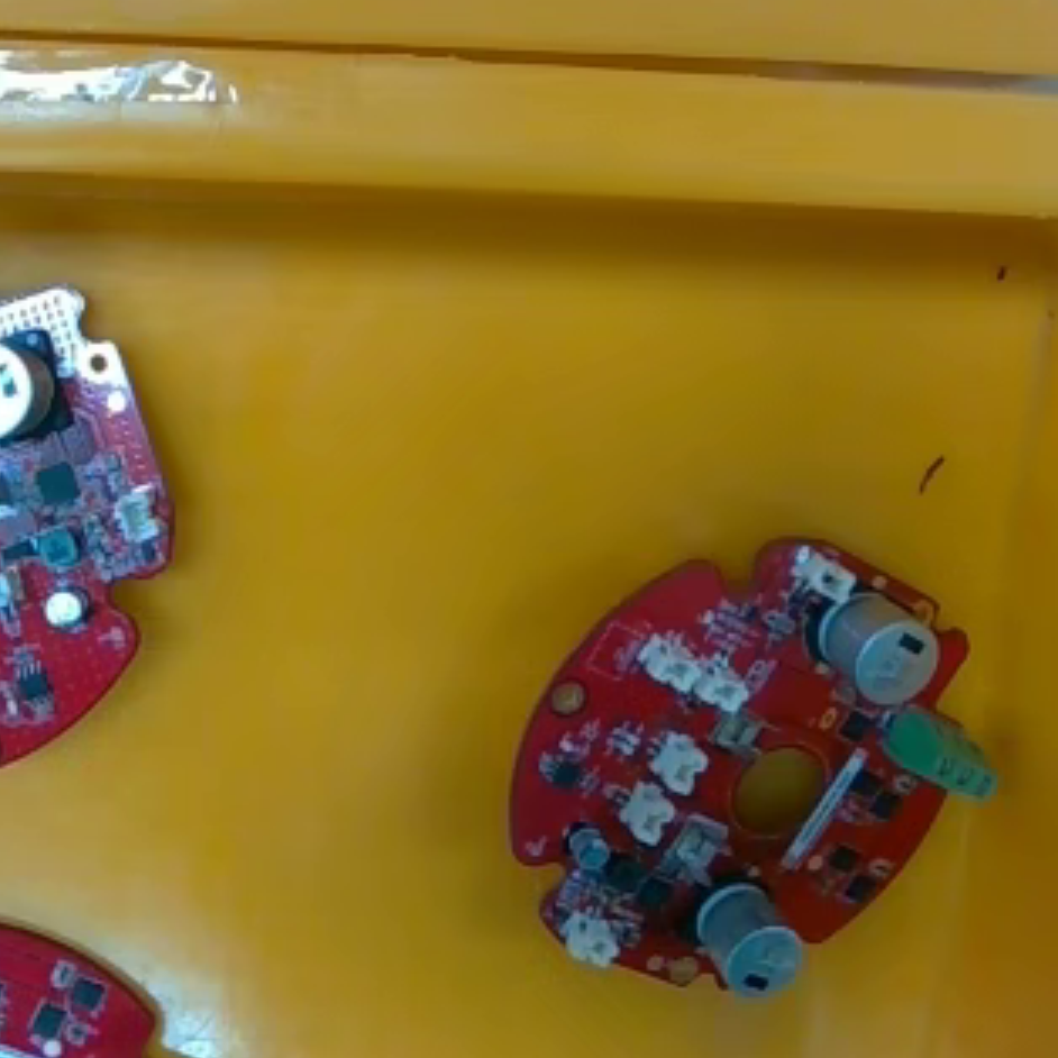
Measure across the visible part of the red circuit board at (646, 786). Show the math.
Real span ≈ 7.5 cm
Edges: (514, 828), (887, 712)
Span in pixels = √((887 - 514)² + (828 - 712)²) = 391 px
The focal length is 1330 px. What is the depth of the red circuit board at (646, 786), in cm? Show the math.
Distance from the camera = focal length × real span / span in pixels = 1330 × 7.5 / 391 = 25.5 cm
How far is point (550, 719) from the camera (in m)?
0.237
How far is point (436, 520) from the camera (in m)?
0.241
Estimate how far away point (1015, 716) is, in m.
0.253
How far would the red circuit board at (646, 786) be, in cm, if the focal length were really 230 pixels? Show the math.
Distance from the camera = focal length × real span / span in pixels = 230 × 7.5 / 391 = 4.4 cm
